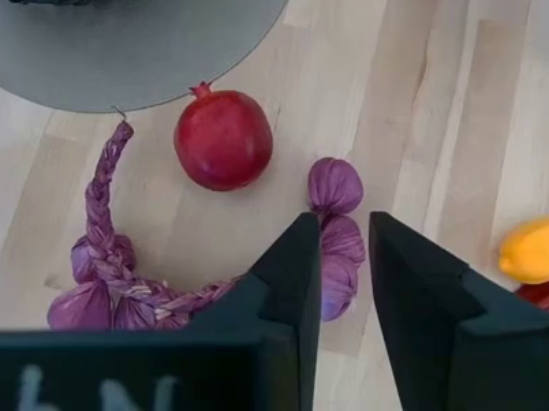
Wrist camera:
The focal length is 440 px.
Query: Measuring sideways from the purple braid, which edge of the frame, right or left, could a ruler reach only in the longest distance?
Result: Right.
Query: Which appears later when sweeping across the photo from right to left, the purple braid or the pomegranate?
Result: The purple braid.
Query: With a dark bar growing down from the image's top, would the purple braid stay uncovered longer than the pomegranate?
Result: Yes.
